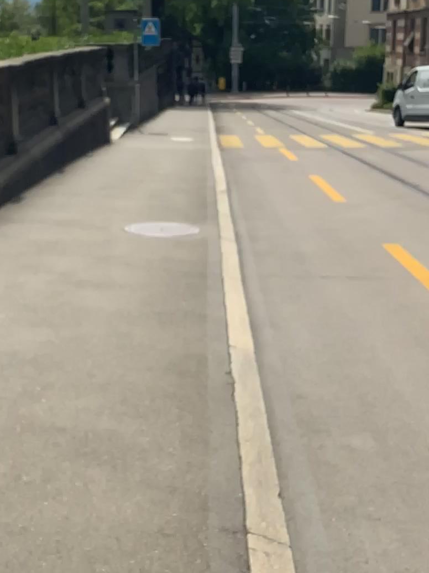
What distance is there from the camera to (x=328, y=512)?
316 cm

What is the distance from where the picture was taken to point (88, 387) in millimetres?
3977

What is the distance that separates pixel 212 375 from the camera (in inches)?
168

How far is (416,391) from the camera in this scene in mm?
4242

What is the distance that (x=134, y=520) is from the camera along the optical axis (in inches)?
113

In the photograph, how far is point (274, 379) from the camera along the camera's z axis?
4314 millimetres

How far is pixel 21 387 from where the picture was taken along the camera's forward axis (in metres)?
3.93

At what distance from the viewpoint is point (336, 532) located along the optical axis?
3021mm

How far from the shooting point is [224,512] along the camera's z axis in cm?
298
